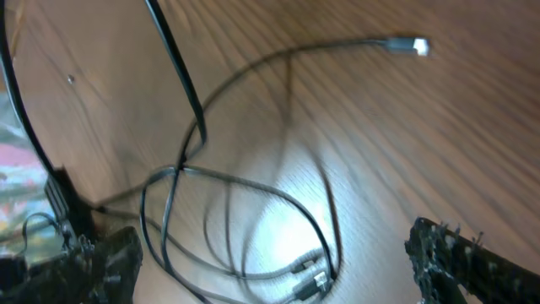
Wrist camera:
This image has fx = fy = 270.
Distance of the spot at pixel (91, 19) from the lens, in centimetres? Roughly 44.8 centimetres.
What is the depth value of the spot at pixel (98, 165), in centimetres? 45.6 centimetres.
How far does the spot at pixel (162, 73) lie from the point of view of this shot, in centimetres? Approximately 35.3 centimetres.
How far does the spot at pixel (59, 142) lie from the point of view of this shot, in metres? That's 0.540 metres.
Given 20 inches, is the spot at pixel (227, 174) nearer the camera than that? Yes
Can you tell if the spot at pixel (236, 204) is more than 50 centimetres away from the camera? No
